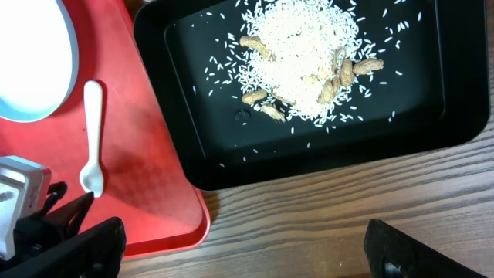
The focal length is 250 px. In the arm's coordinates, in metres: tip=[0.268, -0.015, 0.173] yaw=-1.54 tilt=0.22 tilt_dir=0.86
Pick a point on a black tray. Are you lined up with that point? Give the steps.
Black tray: at (436, 96)
Spot straight below the gripper: (273, 124)
Error right in the image ~ 0.150 m
Error up in the image ~ 0.033 m
Image right, in the arm's axes = (cos(yaw), sin(yaw)) = (cos(-1.54), sin(-1.54)) = (0.031, -1.000)
Image up, in the arm's axes = (-sin(yaw), cos(yaw)) = (1.000, 0.031)
Move = error right * image right + error up * image up = 0.150 * (0.031, -1.000) + 0.033 * (1.000, 0.031) = (0.038, -0.149) m
Goal = tip + move = (0.268, -0.015) + (0.038, -0.149) = (0.306, -0.164) m
Length of the move = sqrt(0.038**2 + (-0.149)**2) = 0.154 m
Lined up (within 0.02 m)? 0.154 >= 0.02, so no
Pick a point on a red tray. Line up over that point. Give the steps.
Red tray: at (150, 196)
Spot straight below the gripper: (273, 124)
Error right in the image ~ -0.155 m
Error up in the image ~ -0.103 m
Image right, in the arm's axes = (cos(yaw), sin(yaw)) = (cos(-1.54), sin(-1.54)) = (0.031, -1.000)
Image up, in the arm's axes = (-sin(yaw), cos(yaw)) = (1.000, 0.031)
Move = error right * image right + error up * image up = -0.155 * (0.031, -1.000) + (-0.103) * (1.000, 0.031) = (-0.108, 0.152) m
Goal = tip + move = (0.268, -0.015) + (-0.108, 0.152) = (0.160, 0.137) m
Length of the move = sqrt((-0.108)**2 + 0.152**2) = 0.186 m
Already lined up (within 0.02 m)? 0.186 >= 0.02, so no
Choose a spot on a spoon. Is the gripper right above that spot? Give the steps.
Spoon: at (91, 174)
Spot straight below the gripper: (273, 124)
Error right in the image ~ -0.233 m
Error up in the image ~ -0.077 m
Image right, in the arm's axes = (cos(yaw), sin(yaw)) = (cos(-1.54), sin(-1.54)) = (0.031, -1.000)
Image up, in the arm's axes = (-sin(yaw), cos(yaw)) = (1.000, 0.031)
Move = error right * image right + error up * image up = -0.233 * (0.031, -1.000) + (-0.077) * (1.000, 0.031) = (-0.084, 0.231) m
Goal = tip + move = (0.268, -0.015) + (-0.084, 0.231) = (0.184, 0.216) m
Length of the move = sqrt((-0.084)**2 + 0.231**2) = 0.246 m
Lined up (within 0.02 m)? 0.246 >= 0.02, so no
